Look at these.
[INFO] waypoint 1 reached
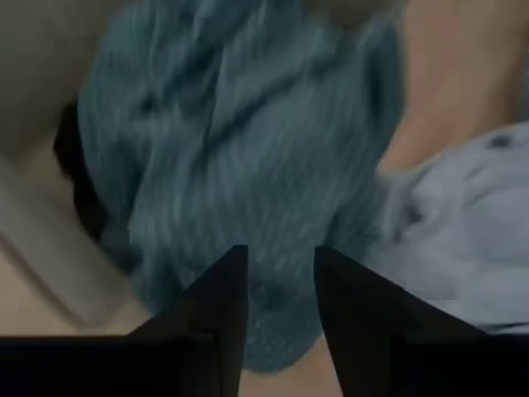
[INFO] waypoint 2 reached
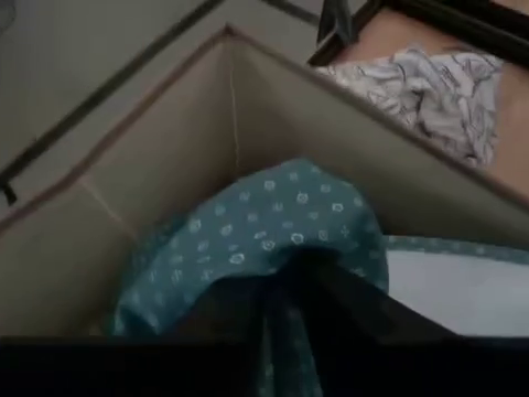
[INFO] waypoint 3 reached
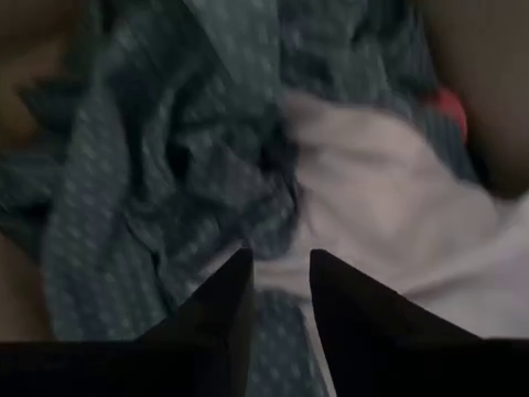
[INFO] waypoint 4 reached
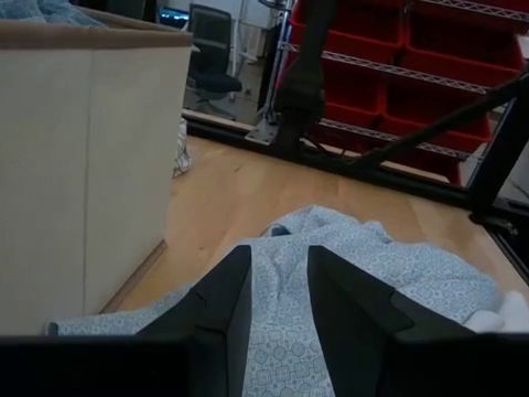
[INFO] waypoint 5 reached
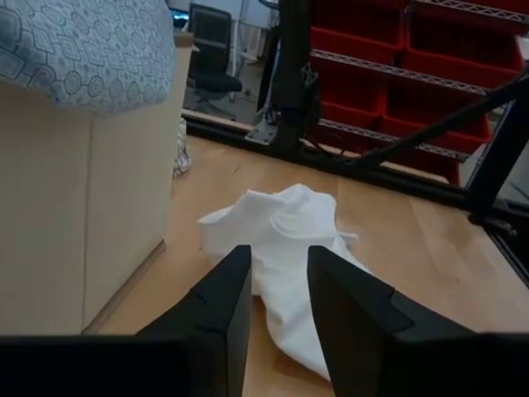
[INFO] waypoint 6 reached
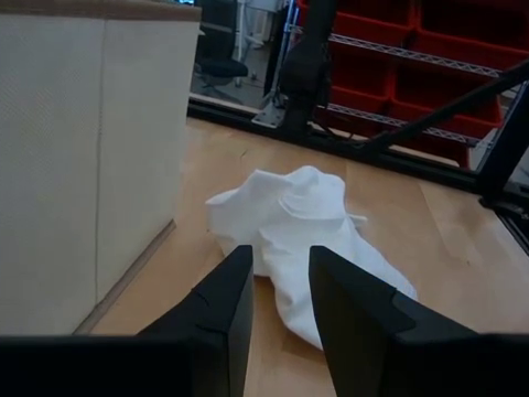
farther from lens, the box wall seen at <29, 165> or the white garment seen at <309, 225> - the white garment
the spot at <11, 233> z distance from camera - 159 millimeters
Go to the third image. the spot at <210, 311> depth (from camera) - 66 millimeters
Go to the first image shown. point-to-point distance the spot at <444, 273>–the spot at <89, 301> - 249 millimeters
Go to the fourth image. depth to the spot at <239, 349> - 76 millimeters
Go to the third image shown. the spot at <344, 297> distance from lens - 77 millimeters
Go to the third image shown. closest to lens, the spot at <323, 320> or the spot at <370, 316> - the spot at <370, 316>
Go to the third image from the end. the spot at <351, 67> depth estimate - 1806 millimeters
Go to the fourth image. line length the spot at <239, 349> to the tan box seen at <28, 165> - 142 millimeters
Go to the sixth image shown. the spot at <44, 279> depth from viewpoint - 192 millimeters
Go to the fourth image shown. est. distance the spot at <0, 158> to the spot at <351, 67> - 1860 millimeters
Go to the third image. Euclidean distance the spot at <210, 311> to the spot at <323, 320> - 38 millimeters
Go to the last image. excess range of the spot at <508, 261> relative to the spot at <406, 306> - 401 millimeters
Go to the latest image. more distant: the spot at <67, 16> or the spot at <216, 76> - the spot at <216, 76>
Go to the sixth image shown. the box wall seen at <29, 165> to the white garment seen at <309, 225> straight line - 209 millimeters
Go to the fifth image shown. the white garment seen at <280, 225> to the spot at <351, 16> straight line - 1724 millimeters
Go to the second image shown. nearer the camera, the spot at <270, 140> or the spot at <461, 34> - the spot at <270, 140>
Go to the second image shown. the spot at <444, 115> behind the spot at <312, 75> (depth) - 197 millimeters
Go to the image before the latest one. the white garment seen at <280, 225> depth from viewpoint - 303 millimeters
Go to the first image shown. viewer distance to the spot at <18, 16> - 289 millimeters
